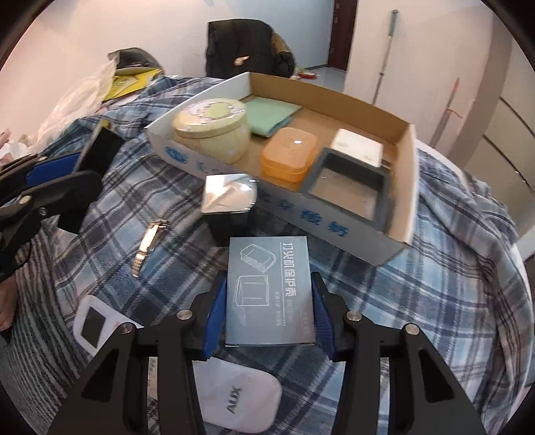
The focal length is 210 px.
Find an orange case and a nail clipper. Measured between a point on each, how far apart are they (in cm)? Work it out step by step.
Orange case: at (289, 154), depth ≈ 16.6 cm
Nail clipper: at (147, 244), depth ≈ 13.7 cm
Gap across the image ≈ 13.2 cm
Depth gap = 16.6 - 13.7 = 2.9 cm
Straight-line distance = sqrt(gap across the image^2 + depth gap^2) = sqrt(13.2^2 + 2.9^2) = 13.5 cm
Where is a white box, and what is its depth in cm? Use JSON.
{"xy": [359, 147], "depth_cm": 17.4}
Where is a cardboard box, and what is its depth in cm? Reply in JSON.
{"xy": [334, 231], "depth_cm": 12.8}
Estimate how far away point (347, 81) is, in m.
1.19
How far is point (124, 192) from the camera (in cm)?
16.9
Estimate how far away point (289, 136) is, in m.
0.18
